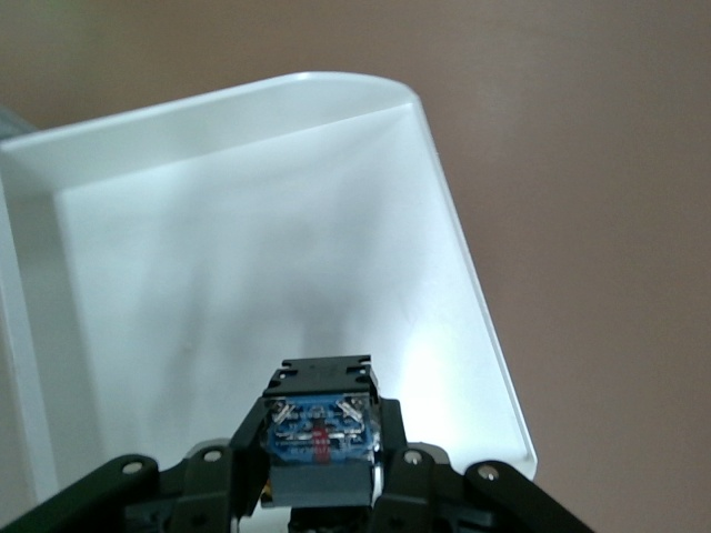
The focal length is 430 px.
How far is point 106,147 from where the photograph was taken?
26.4cm

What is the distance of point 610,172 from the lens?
1.197 feet

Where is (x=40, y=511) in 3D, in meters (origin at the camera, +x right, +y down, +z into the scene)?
(-0.072, 0.055, 0.097)

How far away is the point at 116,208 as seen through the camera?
11.53 inches

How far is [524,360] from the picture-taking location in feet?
1.115

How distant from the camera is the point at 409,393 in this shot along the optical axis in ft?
0.898

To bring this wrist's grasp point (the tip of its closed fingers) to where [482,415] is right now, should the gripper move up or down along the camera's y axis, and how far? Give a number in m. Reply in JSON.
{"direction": "down", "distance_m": 0.033}

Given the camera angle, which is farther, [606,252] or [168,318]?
[606,252]

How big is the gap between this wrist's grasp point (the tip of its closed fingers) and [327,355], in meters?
0.116

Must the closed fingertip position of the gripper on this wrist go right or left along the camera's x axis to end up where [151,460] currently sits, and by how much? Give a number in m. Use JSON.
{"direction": "left", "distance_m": 0.045}

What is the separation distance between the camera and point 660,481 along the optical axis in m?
0.323

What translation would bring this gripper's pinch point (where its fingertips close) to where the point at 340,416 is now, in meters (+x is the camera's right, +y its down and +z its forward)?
(0.005, -0.014, -0.030)

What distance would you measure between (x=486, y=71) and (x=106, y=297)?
358mm

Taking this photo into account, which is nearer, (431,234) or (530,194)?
(431,234)

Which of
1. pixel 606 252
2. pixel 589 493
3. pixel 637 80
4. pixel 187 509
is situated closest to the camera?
pixel 187 509

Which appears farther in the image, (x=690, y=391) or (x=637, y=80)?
(x=637, y=80)

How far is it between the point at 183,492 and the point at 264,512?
0.591 feet

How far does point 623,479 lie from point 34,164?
1.516ft

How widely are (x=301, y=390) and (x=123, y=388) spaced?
0.194 meters

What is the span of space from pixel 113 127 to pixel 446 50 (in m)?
0.287

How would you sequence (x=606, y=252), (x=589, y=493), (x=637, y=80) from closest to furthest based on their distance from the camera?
(x=589, y=493), (x=606, y=252), (x=637, y=80)

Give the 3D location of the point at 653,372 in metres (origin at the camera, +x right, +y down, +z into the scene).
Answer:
(0.234, 0.083, 0.337)

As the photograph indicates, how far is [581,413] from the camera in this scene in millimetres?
333

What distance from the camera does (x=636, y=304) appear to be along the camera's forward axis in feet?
1.136

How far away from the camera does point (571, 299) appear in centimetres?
34.8

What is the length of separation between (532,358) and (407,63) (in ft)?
0.910

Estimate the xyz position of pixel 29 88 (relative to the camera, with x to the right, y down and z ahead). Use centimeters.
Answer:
(-29.1, -16.0, 37.8)
